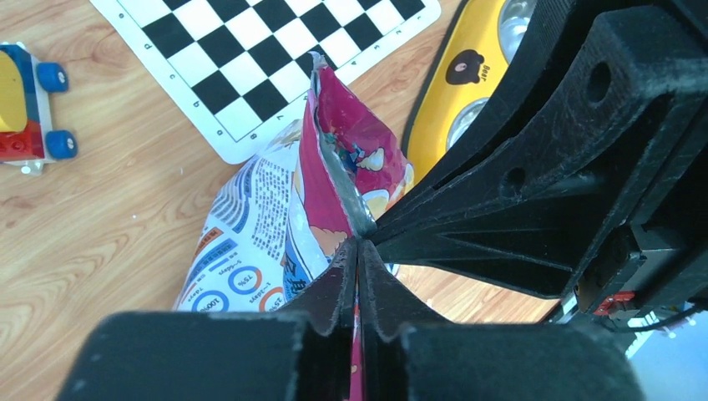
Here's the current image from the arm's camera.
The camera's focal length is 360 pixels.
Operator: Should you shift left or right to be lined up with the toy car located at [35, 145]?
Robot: Left
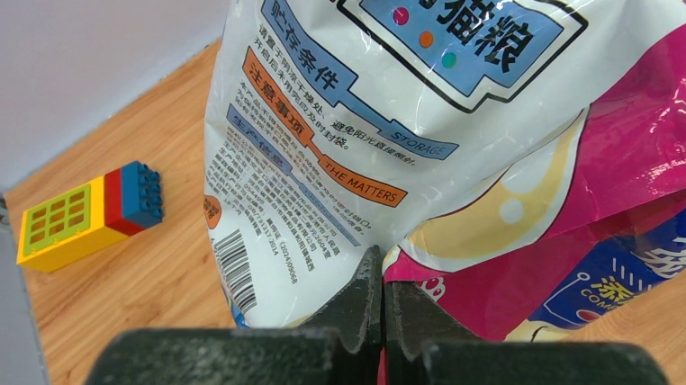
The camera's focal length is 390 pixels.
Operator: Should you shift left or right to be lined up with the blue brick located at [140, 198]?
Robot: Left
